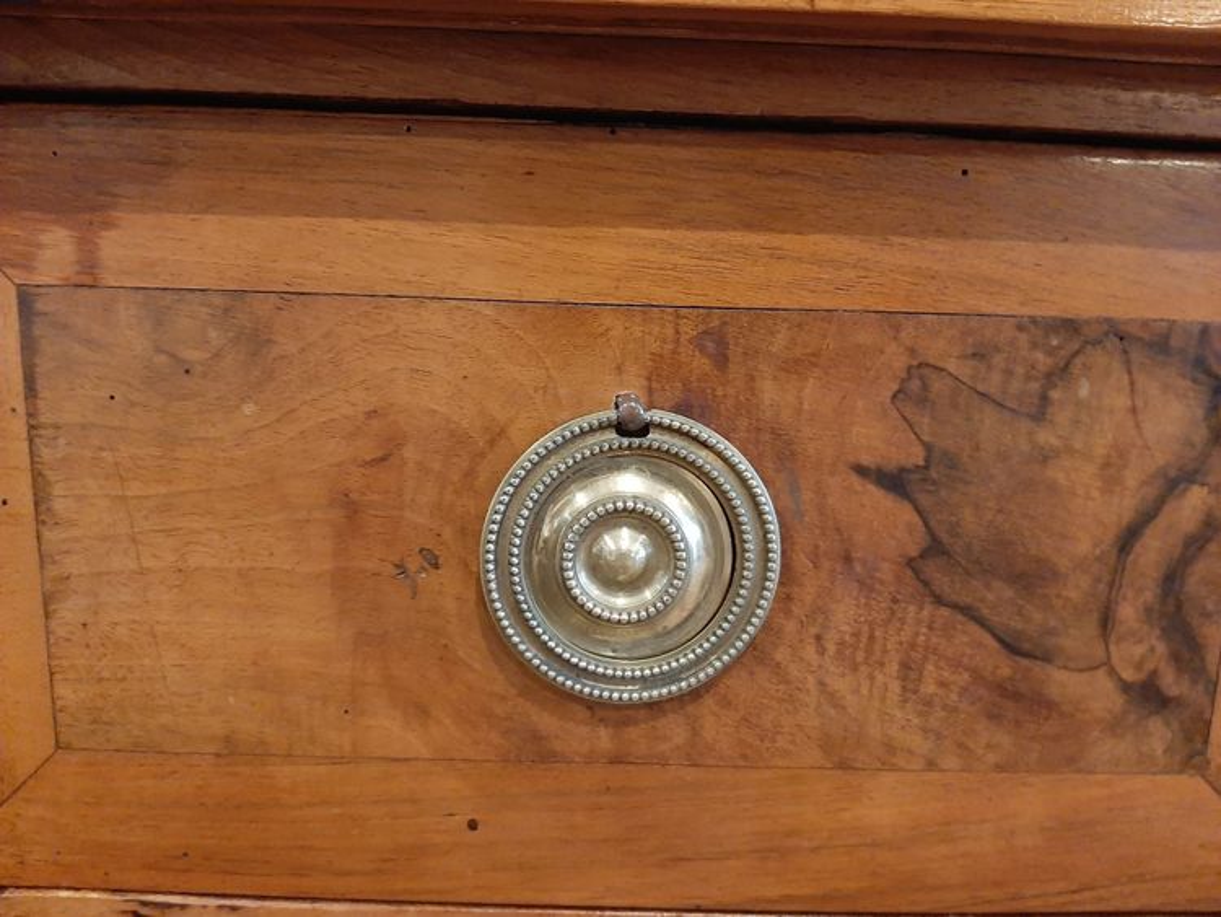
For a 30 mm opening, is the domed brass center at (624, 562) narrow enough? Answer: Yes.
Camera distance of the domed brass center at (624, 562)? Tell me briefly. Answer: The camera sees the domed brass center at (624, 562) at a depth of 28.4 cm.
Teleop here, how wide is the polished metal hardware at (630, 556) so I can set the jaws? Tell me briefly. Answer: The polished metal hardware at (630, 556) measures 5.6 cm across.
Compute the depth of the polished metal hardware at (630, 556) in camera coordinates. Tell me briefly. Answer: The polished metal hardware at (630, 556) has a depth from the camera of 28.4 cm.
